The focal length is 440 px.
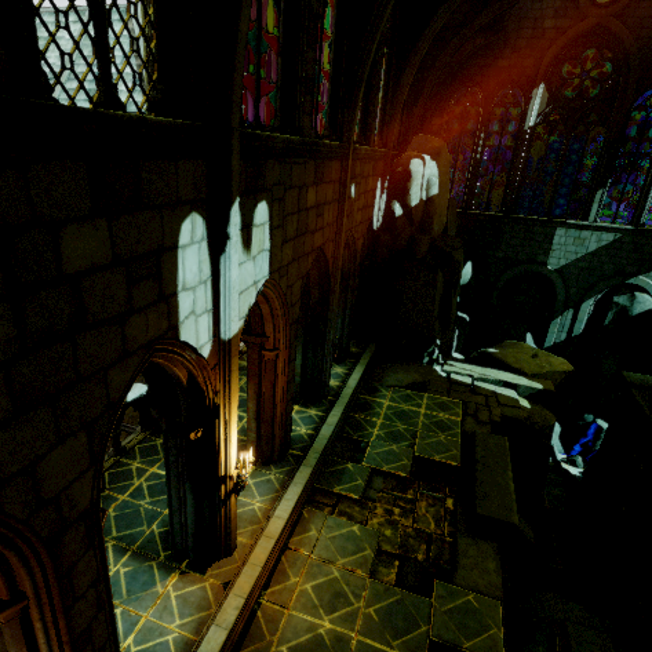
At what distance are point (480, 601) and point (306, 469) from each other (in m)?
4.13

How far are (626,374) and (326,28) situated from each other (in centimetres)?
1811

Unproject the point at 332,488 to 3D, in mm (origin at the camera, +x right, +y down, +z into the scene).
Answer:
(126, 3696, 9983)

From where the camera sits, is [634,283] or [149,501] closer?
[149,501]

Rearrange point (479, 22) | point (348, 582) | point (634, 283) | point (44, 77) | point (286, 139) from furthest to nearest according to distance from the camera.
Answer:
point (634, 283), point (479, 22), point (348, 582), point (286, 139), point (44, 77)

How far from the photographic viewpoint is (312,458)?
409 inches

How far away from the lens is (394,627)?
7.23 meters

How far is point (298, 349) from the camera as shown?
1215 cm

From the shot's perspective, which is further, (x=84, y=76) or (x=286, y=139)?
(x=286, y=139)

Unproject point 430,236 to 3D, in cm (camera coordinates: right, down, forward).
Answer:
(395, -341, 1720)

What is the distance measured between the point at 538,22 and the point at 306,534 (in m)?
26.6

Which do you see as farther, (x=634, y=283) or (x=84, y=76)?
(x=634, y=283)

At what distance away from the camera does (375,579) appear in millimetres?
8187

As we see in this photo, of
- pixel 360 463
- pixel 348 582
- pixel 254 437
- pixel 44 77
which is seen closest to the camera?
pixel 44 77

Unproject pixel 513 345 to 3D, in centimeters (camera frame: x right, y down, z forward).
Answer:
(762, 81, 1858)

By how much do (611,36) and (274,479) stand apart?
26.5 m

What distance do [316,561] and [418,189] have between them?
1298 cm

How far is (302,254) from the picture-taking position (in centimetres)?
912

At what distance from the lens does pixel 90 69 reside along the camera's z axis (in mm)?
3693

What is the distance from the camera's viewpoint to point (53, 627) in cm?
409

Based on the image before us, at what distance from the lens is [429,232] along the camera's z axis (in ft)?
56.3

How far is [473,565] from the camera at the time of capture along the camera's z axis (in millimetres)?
8681

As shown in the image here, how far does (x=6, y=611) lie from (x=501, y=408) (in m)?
13.7
